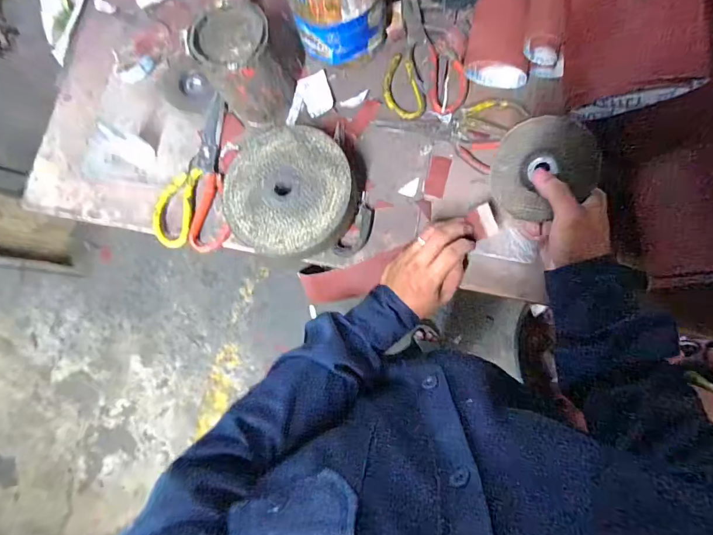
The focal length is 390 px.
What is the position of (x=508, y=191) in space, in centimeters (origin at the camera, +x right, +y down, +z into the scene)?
(15.1, -7.6, 38.1)

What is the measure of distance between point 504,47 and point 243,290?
120.7 cm

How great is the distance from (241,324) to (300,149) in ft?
3.644

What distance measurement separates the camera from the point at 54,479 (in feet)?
4.834

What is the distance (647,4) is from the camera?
371mm

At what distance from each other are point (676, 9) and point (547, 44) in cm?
13.8

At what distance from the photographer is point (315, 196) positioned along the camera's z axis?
1.557 ft

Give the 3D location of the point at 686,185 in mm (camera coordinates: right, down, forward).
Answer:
(372, -92, 427)

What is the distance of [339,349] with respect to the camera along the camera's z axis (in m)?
0.419

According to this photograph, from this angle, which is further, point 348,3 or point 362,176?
point 362,176

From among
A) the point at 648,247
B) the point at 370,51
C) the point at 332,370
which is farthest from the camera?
the point at 370,51

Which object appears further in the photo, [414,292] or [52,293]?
[52,293]

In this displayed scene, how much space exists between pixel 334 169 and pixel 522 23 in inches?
11.98

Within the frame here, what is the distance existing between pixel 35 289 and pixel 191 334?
72.1 centimetres

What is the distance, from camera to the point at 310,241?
0.468 metres

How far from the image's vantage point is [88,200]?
0.573 metres

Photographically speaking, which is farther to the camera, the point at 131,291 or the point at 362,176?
the point at 131,291

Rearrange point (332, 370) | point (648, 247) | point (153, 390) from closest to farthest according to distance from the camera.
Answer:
point (332, 370)
point (648, 247)
point (153, 390)

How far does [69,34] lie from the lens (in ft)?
2.204

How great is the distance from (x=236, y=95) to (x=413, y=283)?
0.314m

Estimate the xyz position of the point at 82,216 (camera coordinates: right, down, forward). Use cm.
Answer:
(-39.2, -7.4, 57.0)

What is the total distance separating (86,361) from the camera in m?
1.521

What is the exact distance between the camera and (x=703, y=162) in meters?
0.415
